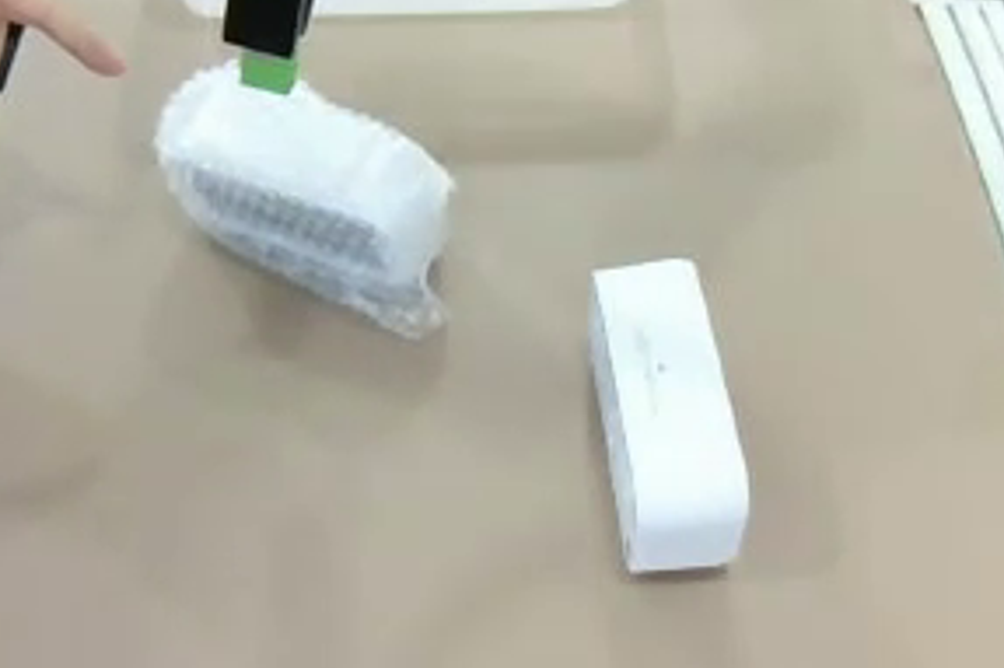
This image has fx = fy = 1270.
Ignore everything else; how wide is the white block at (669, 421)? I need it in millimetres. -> I'd say 54 millimetres.
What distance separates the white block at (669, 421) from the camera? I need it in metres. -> Somewhere near 0.518 metres.
